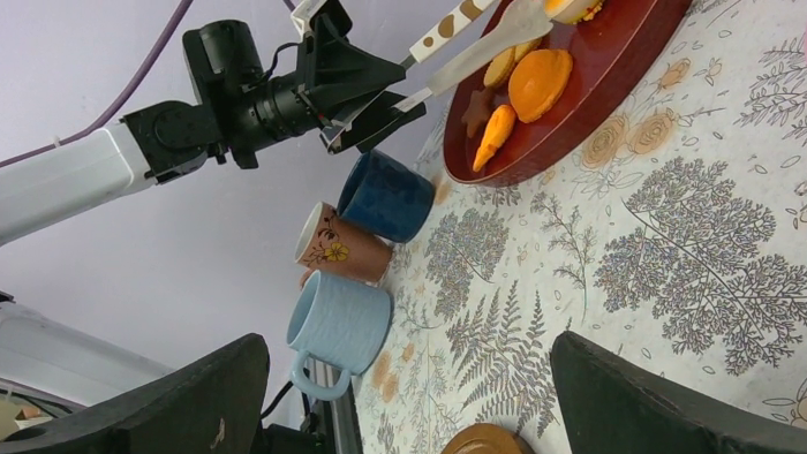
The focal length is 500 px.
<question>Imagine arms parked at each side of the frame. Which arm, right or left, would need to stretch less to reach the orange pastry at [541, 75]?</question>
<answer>right</answer>
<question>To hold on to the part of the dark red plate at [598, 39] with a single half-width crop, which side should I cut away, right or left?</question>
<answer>left</answer>
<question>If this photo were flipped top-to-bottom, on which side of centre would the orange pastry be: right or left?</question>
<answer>right</answer>
